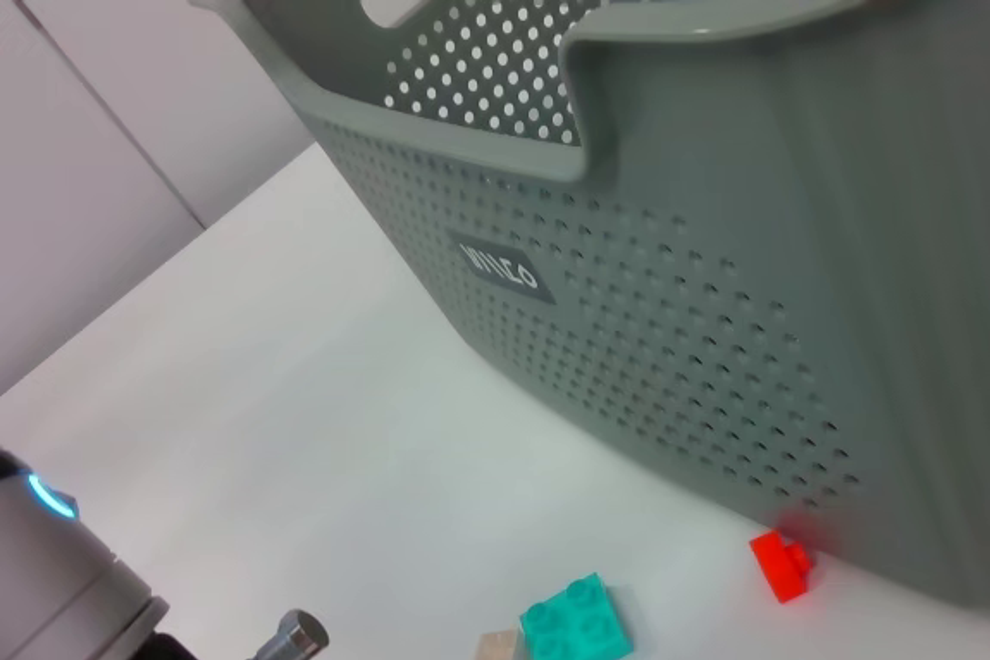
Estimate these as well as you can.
**Question:** Planning a pinch grasp on the small red plastic block: how wide is it?
**Answer:** About 1.4 centimetres

**Question:** How far does the small red plastic block extend at its longest?
**Answer:** About 2.0 centimetres

**Question:** Find the depth of the small red plastic block.
**Answer:** About 32.2 centimetres

